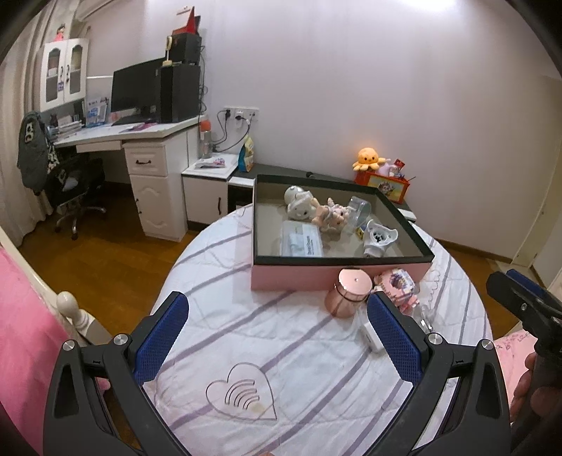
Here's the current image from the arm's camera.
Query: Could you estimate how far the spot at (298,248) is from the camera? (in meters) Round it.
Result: Around 0.29 m.
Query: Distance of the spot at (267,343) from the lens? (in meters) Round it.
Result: About 0.21 m from the camera.
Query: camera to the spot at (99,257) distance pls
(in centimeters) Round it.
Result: About 108 cm.
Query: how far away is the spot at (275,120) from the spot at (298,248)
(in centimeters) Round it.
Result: They're about 126 cm apart.
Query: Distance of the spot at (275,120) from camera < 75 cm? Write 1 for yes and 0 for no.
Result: 0
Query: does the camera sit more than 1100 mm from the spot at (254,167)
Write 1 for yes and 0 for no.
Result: 1
